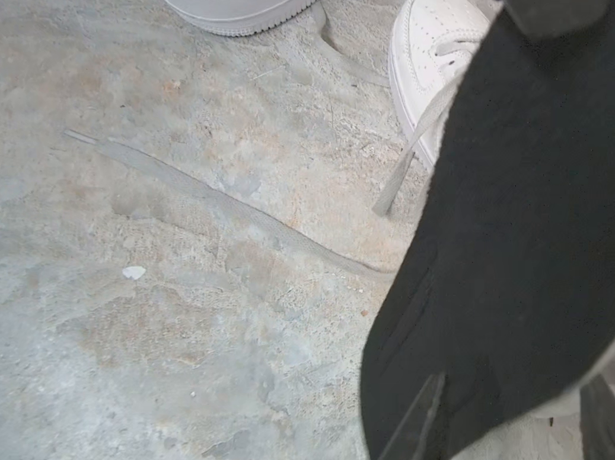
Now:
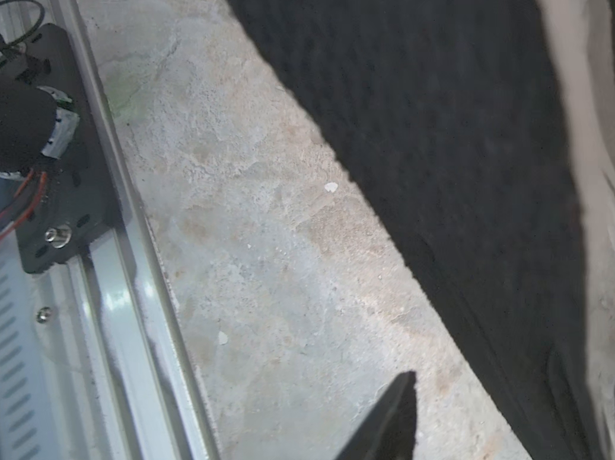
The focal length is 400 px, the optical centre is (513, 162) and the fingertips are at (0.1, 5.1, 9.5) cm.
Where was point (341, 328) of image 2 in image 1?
out of view
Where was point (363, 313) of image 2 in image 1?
[158, 447]
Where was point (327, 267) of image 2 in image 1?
[104, 384]
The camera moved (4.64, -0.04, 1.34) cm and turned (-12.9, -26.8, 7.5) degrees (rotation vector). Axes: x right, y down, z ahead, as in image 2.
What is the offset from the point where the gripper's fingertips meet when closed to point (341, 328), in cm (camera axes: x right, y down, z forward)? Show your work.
Same point in image 1: out of view, so can't triangulate
Estimated depth ≈ 24.5 cm
Right of the camera ≈ -10.5 cm
Down from the camera ≈ 9.4 cm
Offset = (right, down, depth) - fingertips = (-10.5, 9.4, 24.5) - (0.1, 5.1, 9.5) = (-10.6, 4.3, 15.0) cm
Would closing now pinch that exact spot? no
